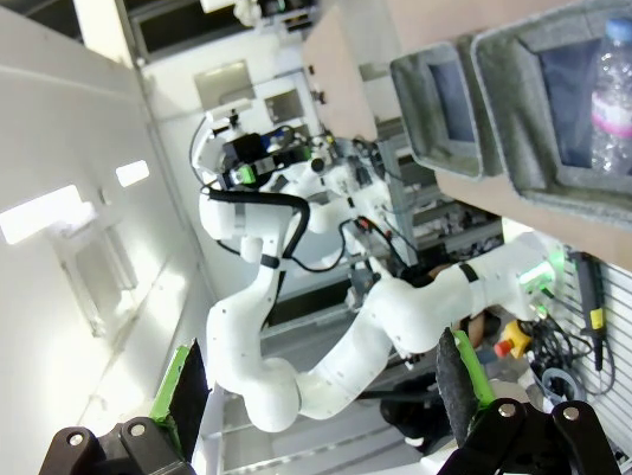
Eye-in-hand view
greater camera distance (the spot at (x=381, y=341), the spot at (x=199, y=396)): The spot at (x=381, y=341)
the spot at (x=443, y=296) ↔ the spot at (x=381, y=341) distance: 0.5 ft
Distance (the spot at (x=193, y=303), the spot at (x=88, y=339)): 8.1 ft
